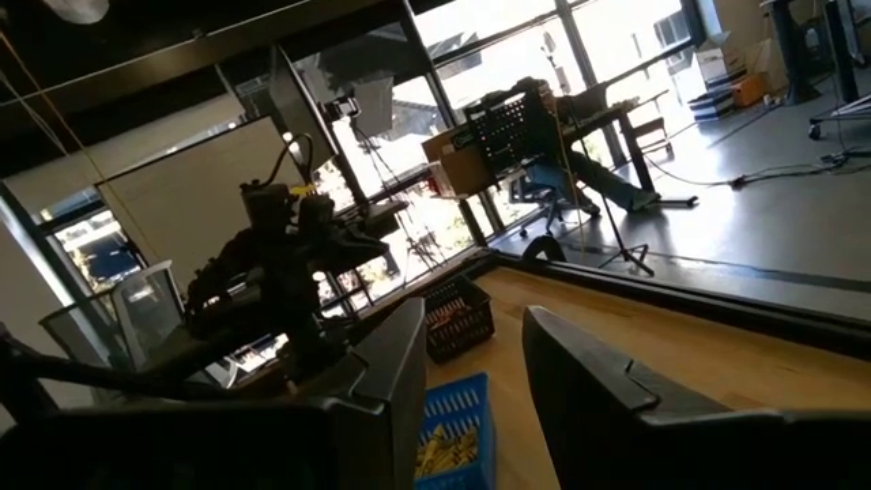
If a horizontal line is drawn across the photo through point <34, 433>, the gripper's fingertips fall above it.
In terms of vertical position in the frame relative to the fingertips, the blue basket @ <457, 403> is further down.
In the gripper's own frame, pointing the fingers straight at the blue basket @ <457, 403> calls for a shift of 3 mm right and 216 mm down.
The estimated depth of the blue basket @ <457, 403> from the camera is 397 mm.
